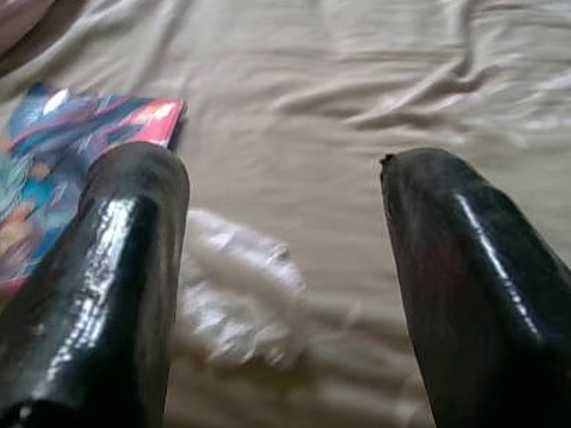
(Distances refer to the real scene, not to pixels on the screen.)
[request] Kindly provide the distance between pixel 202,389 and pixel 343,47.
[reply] approximately 38.2 cm
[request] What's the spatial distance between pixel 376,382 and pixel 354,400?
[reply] approximately 1.9 cm
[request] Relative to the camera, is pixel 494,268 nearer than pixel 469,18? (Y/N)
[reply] Y
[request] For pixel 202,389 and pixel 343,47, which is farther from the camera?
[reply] pixel 343,47
